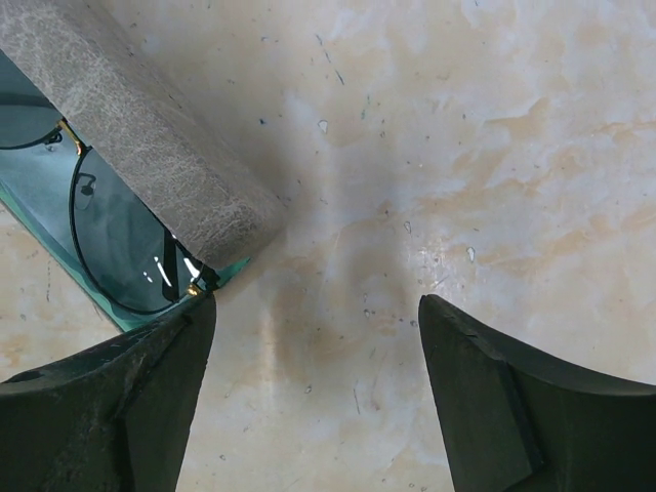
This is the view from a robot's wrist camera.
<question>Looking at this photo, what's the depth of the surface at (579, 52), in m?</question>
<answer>0.170 m.</answer>
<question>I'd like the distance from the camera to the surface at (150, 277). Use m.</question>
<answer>0.161 m.</answer>
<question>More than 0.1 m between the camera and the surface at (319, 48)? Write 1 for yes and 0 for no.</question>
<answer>1</answer>
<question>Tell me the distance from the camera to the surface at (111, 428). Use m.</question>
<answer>0.076 m.</answer>
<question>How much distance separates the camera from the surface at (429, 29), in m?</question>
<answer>0.170 m.</answer>
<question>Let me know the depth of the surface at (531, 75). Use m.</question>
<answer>0.170 m.</answer>
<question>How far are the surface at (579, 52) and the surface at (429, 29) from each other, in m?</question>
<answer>0.065 m.</answer>
